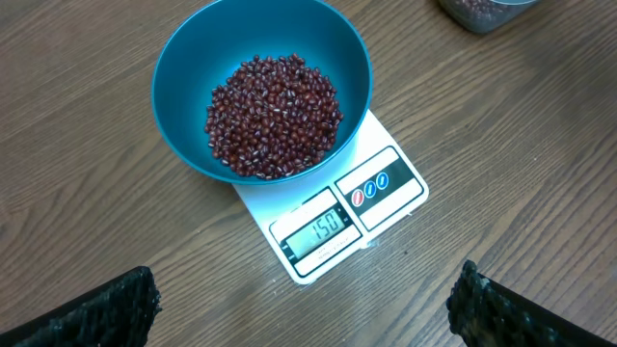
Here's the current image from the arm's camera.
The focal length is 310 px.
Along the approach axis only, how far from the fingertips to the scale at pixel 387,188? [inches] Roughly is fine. 7
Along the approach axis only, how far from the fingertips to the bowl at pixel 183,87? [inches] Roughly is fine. 8
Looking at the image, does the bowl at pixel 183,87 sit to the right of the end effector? No
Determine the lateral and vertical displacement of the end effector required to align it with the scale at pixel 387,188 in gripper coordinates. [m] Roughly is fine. right: 0.07, then down: 0.07
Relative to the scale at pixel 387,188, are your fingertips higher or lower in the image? Lower
